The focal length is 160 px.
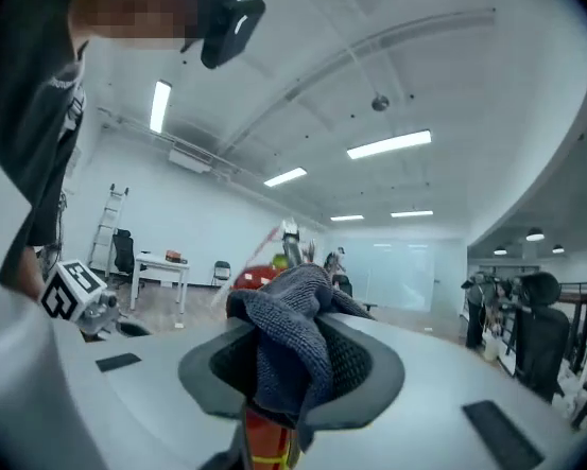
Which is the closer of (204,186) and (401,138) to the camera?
(401,138)

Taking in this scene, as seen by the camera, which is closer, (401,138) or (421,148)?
(401,138)

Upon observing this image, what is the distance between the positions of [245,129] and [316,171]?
2.344 meters

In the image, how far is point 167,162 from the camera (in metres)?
3.174

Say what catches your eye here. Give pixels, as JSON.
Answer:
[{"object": "cloth", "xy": [288, 334]}]

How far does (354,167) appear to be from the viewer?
3.888 meters

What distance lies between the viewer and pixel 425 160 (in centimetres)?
294.6

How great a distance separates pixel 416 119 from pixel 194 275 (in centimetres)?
585.1

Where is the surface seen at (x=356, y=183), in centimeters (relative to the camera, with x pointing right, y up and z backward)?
(194.7, 161.7, -467.7)

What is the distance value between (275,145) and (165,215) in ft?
10.290

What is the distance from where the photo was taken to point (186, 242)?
3.597 m

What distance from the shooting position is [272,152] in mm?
3793

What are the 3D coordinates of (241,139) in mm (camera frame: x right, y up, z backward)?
(-1101, 2015, -3013)

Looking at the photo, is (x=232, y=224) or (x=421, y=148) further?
(x=232, y=224)

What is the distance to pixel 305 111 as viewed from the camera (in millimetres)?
2474

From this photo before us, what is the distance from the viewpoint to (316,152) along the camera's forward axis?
11.751ft

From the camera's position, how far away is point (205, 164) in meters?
3.261

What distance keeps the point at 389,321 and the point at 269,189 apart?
15.879ft
